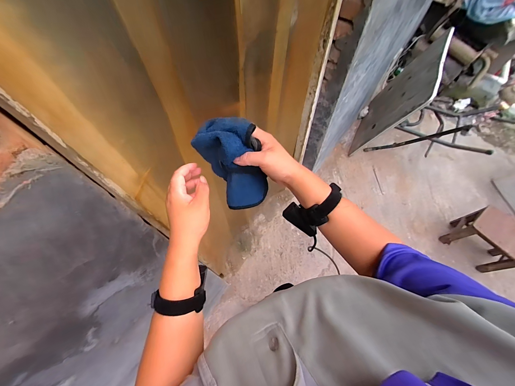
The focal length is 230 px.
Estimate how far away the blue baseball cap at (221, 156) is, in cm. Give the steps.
Edges: (211, 119), (261, 202)
Actual span ≈ 16.6 cm
Apparent span = √((261 - 211)² + (202 - 119)²) = 97 px
Distance from the camera = focal length × actual span / apparent span = 230 × 16.6 / 97 = 39.4 cm
